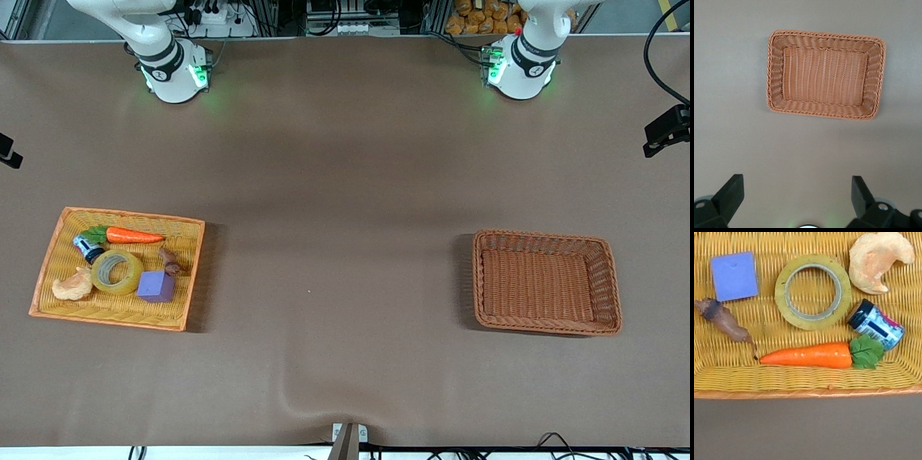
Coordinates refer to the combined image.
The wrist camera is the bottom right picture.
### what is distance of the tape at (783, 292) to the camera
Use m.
0.574 metres

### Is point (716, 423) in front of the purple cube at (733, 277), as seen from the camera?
No

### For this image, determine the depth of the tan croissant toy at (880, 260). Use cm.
56.8 centimetres

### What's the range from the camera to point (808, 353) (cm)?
61.6 centimetres

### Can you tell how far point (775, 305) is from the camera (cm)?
62.3 centimetres

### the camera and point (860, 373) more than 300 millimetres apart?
Yes

